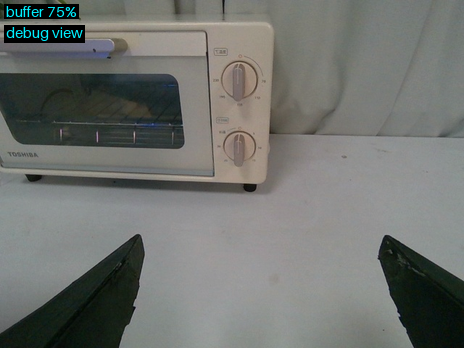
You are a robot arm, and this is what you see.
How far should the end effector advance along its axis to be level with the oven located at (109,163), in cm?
24.9 centimetres.
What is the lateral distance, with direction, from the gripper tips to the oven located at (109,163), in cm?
16.4 centimetres to the left.
